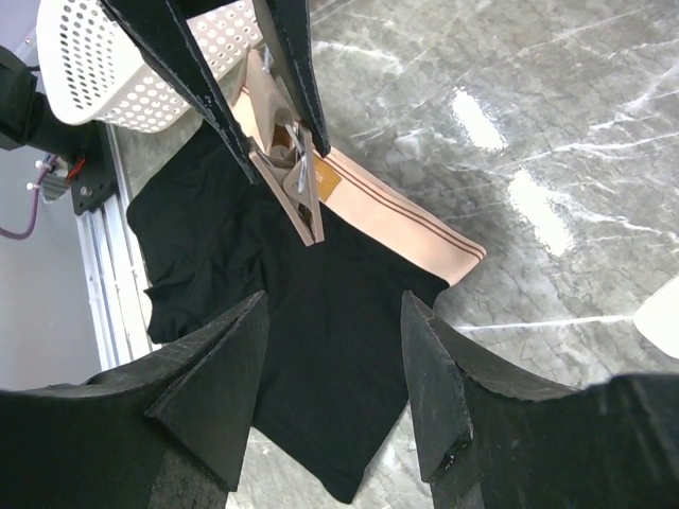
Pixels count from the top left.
Is the target, the black fabric near column 218, row 239, left or right of where the fingers are? left
How far in front of the end effector tip, along its axis, is the black fabric near column 218, row 239? approximately 0.167 metres
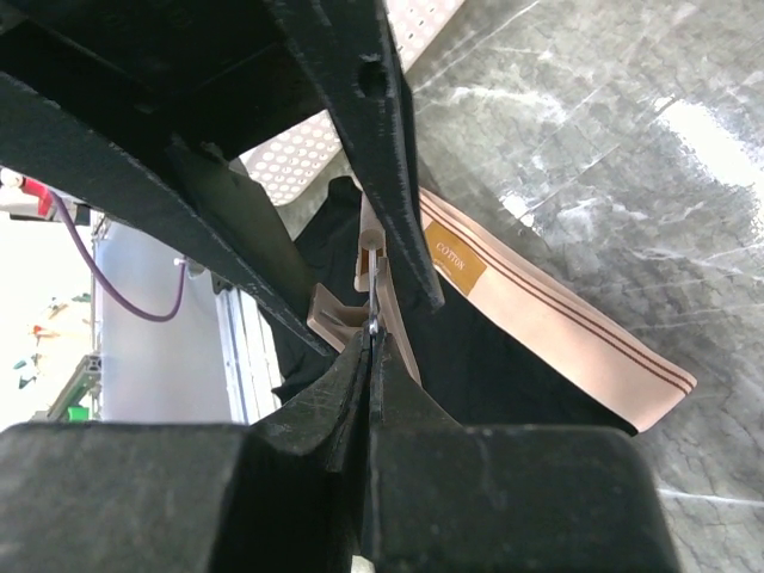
Is the target, the black fabric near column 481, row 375, left or right of where the fingers are? right
How far in front of the end effector tip, along its axis, is the black fabric? approximately 0.056 metres
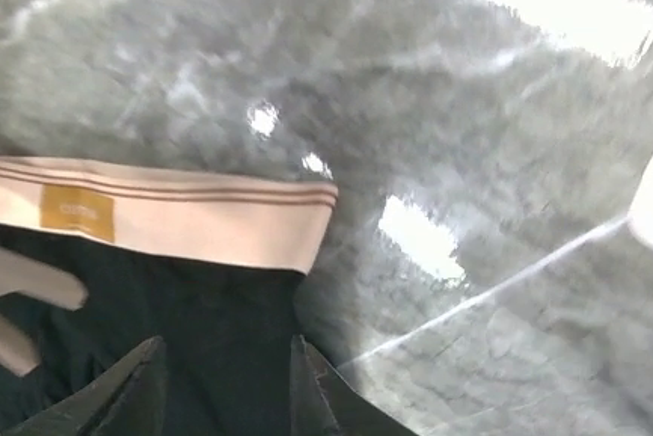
Is the target, the underwear, left or right of where the fingers are? left
How far in front of the end effector tip, along its axis, is the underwear? approximately 0.100 metres
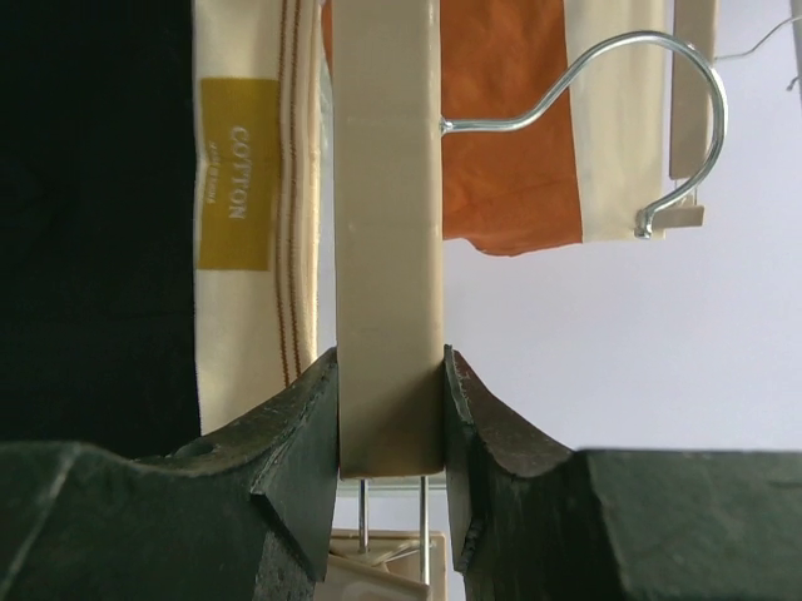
Is the target, the black fabric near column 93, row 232, left or right of where the fingers are? left
How far in front of the end effector tip, along its axis, is the black fabric? approximately 0.061 metres
